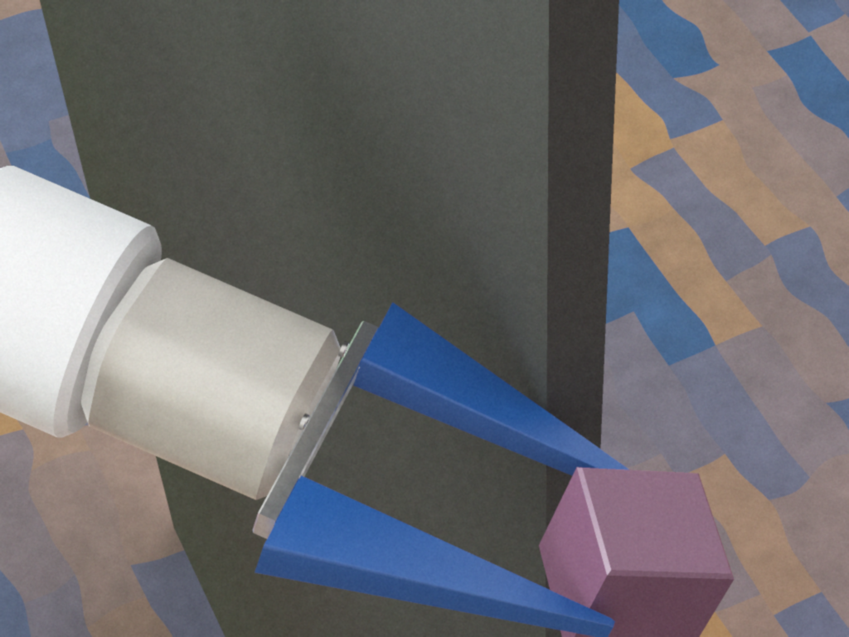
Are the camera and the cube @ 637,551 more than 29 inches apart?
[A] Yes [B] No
[B]

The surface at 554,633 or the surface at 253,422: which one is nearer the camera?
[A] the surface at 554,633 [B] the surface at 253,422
[B]

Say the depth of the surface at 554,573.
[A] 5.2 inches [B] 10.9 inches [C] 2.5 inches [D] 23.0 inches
[D]

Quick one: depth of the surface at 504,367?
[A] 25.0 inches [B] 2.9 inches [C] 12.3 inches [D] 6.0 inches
[A]

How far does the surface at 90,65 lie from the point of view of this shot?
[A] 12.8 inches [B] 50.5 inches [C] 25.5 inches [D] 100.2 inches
[B]

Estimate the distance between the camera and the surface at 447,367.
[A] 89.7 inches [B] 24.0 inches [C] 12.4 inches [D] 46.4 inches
[B]

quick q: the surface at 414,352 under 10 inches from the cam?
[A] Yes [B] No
[B]

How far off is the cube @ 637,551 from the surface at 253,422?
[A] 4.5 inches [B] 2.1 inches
[A]

